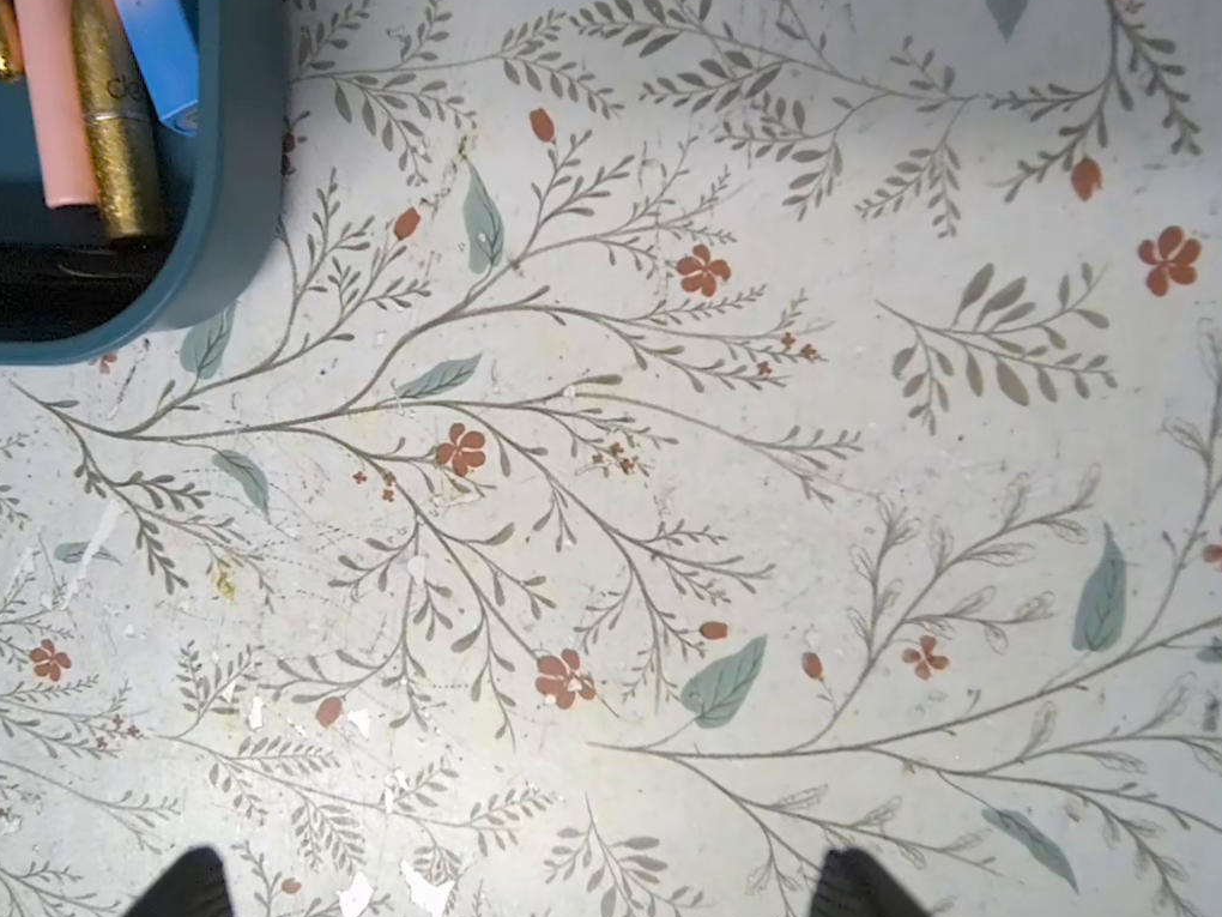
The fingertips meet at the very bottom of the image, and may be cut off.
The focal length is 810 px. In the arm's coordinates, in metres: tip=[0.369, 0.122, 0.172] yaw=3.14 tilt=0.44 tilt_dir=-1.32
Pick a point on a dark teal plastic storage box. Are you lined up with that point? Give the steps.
Dark teal plastic storage box: at (247, 110)
Where the gripper would land: (597, 590)
Gap right in the image ≈ -0.091 m
Gap up in the image ≈ 0.126 m
Image right, in the arm's axes = (cos(yaw), sin(yaw)) = (cos(3.14), sin(3.14)) = (-1.000, 0.002)
Image up, in the arm's axes = (-sin(yaw), cos(yaw)) = (-0.002, -1.000)
Move = gap right × image right + gap up × image up = -0.091 × (-1.000, 0.002) + 0.126 × (-0.002, -1.000) = (0.091, -0.126) m
New position = tip + move = (0.369, 0.122) + (0.091, -0.126) = (0.460, -0.004) m
Length of the move = √(0.091² + (-0.126)²) = 0.155 m
Lined up (within 0.02 m)? 0.155 ≥ 0.02, so no
